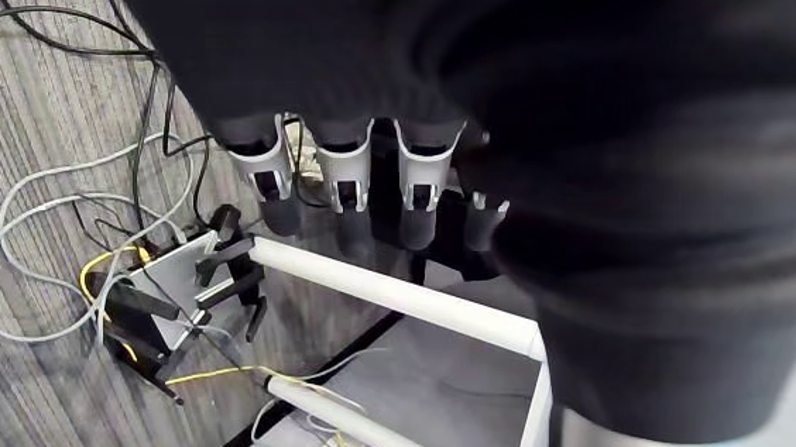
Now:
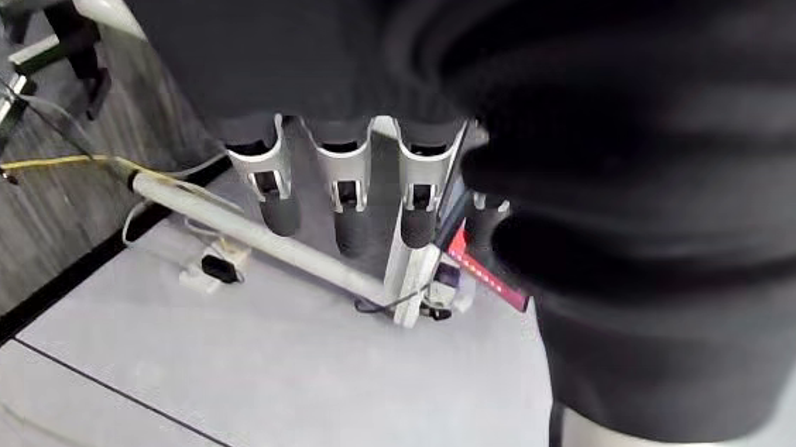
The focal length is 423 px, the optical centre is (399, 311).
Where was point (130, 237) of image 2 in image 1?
[258, 433]
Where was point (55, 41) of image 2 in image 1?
[231, 282]
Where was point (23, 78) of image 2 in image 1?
[202, 311]
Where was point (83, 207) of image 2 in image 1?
[225, 409]
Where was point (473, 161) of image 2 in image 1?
on the gripper
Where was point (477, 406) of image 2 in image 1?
out of view
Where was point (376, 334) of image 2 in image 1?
out of view
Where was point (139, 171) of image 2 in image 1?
[275, 375]
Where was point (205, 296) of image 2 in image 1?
out of view
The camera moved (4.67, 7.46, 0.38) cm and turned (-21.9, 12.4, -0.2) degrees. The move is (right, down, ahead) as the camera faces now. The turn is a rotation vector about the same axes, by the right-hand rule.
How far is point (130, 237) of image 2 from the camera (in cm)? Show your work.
In image 1: (258, 433)
Lens distortion: small
Corrected for the turn = (258, 433) rotated by (21.9, -12.4, 0.2) degrees = (153, 270)
Disparity in y = 270 − 237 = 33 px
Pixels from centre = 270 − 311 = -41 px
Depth = (focal length × move down − pixels from centre × move ahead) / disparity = (423 × 7.46 − (-41) × 0.38) / 33 = (3155.58 − (-15.58)) / 33 = 3171.16 / 33 = 96.1 cm
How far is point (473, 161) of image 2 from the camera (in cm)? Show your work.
In image 1: it moves with the camera, so can't triangulate
Estimated depth ≈ 6.2 cm
